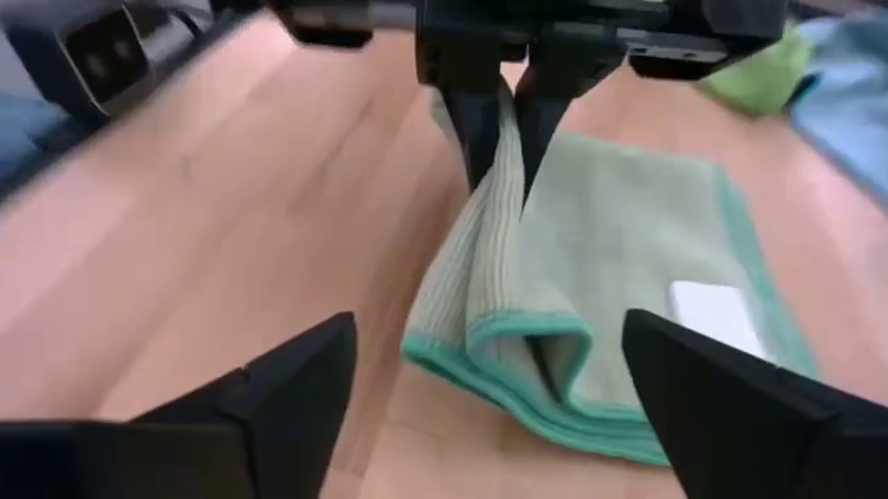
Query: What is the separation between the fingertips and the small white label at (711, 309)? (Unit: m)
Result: 0.161
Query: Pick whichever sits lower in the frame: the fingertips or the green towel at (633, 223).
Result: the fingertips
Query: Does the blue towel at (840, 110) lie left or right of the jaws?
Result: right
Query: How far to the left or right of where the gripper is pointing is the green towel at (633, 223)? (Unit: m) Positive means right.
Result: 0.089
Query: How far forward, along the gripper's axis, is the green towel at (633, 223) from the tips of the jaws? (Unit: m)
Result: 0.134
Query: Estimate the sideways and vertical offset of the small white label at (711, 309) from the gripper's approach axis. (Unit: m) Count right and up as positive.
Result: (0.118, -0.048)
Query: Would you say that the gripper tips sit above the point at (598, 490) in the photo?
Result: yes
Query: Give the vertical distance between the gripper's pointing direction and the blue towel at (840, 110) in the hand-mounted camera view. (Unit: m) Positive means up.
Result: 0.035
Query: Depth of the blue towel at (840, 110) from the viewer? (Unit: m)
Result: 0.371
